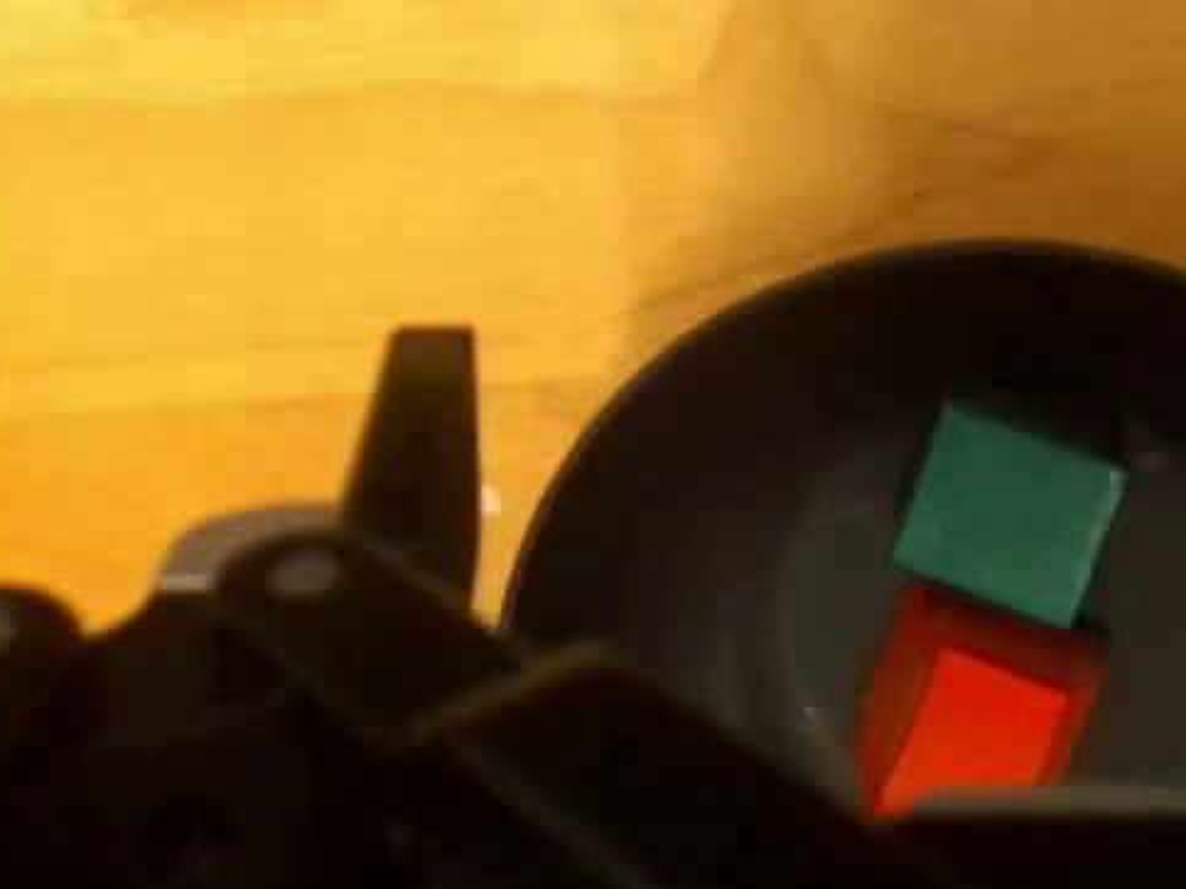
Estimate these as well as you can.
From this photo, how wide is the green block seen at (1015, 497)? -> 0.034 m.
the depth at the green block seen at (1015, 497)? -> 0.328 m.
